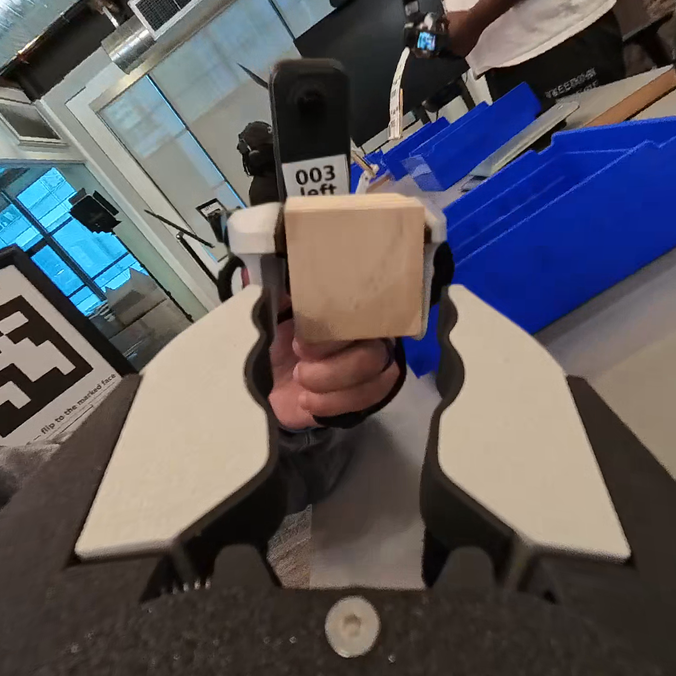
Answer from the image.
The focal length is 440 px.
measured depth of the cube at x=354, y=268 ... 125 millimetres.
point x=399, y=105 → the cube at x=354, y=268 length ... 2324 millimetres.
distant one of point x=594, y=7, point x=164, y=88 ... Point x=164, y=88.
